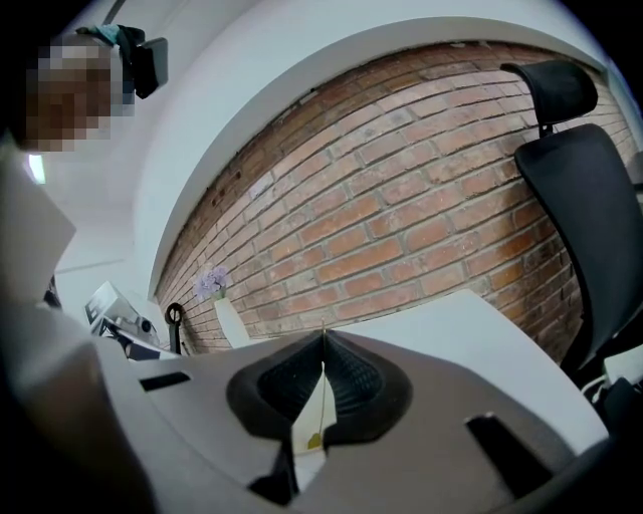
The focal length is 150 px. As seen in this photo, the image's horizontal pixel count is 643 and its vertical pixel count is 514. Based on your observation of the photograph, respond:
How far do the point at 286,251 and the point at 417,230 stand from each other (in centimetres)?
37.0

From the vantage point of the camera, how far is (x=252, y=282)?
551 mm

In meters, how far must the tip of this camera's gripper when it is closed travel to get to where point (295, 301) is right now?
0.394

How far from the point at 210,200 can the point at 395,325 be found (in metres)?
0.878

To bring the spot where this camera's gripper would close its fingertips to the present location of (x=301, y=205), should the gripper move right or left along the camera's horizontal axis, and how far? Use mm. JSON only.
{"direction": "left", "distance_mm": 55}

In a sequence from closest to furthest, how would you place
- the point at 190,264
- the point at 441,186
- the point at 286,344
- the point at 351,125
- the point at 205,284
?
the point at 286,344 → the point at 441,186 → the point at 351,125 → the point at 205,284 → the point at 190,264

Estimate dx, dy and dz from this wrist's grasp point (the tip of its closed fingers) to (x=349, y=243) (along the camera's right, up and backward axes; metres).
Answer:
(0.074, 0.088, -0.283)

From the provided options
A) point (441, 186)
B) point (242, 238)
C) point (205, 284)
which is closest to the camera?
point (441, 186)

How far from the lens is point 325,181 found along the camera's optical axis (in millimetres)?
392

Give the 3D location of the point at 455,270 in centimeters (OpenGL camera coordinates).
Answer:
(31.9, -3.3, -29.8)

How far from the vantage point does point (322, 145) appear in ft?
1.243

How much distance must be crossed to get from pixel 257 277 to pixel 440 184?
62.8 centimetres

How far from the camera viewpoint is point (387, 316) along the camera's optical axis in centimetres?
36.9

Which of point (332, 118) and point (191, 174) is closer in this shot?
point (332, 118)

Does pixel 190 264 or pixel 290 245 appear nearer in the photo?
pixel 290 245

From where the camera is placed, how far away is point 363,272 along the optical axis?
0.385m

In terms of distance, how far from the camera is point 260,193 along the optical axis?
48.2 centimetres

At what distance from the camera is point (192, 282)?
800 mm

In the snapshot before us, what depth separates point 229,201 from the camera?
550 millimetres

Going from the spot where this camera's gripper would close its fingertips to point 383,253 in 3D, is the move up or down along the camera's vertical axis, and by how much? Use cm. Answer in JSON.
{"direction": "up", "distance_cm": 6.1}

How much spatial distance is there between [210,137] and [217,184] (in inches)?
9.71

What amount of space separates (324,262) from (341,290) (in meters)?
0.092

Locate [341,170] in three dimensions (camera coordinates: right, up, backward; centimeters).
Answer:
(4.7, 23.1, -37.0)

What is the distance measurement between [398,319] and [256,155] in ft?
2.267

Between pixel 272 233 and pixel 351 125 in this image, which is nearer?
pixel 351 125

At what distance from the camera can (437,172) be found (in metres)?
0.284

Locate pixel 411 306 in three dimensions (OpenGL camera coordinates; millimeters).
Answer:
(226, -128, -349)
